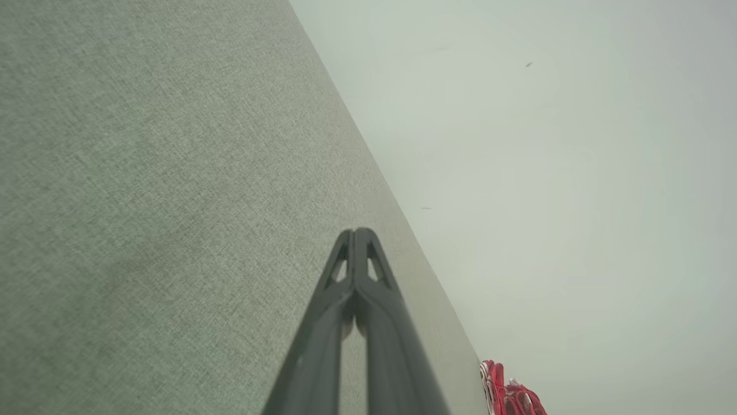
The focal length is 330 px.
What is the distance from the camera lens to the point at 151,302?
0.443 feet

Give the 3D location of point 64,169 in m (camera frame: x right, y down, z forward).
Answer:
(-0.122, -0.016, 0.122)

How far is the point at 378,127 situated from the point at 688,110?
19.73 inches

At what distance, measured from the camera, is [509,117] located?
58.7 cm

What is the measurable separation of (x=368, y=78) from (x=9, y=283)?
0.553 meters

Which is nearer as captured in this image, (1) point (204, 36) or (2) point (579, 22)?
(1) point (204, 36)

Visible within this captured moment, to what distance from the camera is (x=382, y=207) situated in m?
0.429

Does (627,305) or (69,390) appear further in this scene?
(627,305)

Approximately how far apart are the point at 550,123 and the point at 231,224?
0.581 meters

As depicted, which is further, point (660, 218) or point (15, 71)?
point (660, 218)

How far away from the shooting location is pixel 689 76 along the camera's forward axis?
51.1 cm

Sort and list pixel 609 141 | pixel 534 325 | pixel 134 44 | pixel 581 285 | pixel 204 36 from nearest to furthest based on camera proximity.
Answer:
pixel 134 44
pixel 204 36
pixel 609 141
pixel 581 285
pixel 534 325

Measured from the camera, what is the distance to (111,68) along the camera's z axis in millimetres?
156

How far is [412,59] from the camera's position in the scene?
0.556 meters

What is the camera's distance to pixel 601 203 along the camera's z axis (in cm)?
64.5

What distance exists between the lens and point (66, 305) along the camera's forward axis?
109mm

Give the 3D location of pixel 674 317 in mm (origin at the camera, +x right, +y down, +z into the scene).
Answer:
(729, 261, 764)

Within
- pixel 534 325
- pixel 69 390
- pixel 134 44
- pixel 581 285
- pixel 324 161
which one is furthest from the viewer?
pixel 534 325

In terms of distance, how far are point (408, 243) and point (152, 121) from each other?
1.207 ft

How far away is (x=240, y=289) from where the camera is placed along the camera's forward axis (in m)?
0.177

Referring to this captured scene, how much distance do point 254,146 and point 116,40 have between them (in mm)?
95

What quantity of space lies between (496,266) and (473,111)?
35.1 centimetres

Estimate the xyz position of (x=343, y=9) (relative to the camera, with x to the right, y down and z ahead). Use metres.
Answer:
(-0.040, -0.311, 0.529)
